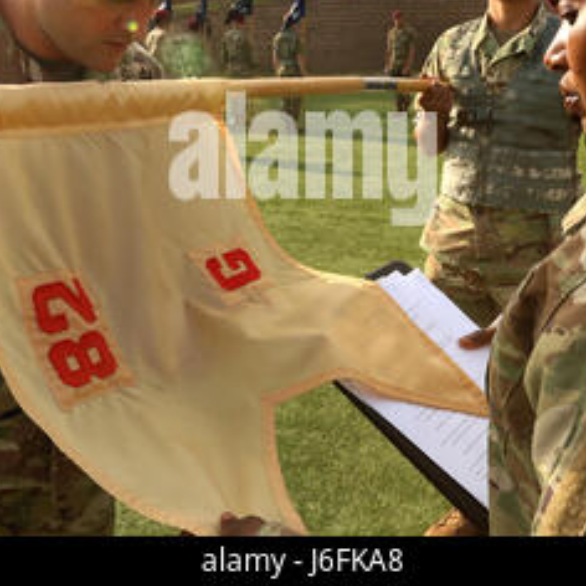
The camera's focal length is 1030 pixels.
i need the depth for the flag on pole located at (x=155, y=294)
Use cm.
Somewhere near 133 cm.

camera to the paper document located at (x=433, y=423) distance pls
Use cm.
I'd say 126 cm.

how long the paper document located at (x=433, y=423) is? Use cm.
Approximately 30 cm.

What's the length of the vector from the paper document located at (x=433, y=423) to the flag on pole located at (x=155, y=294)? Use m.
I'd say 0.39 m.

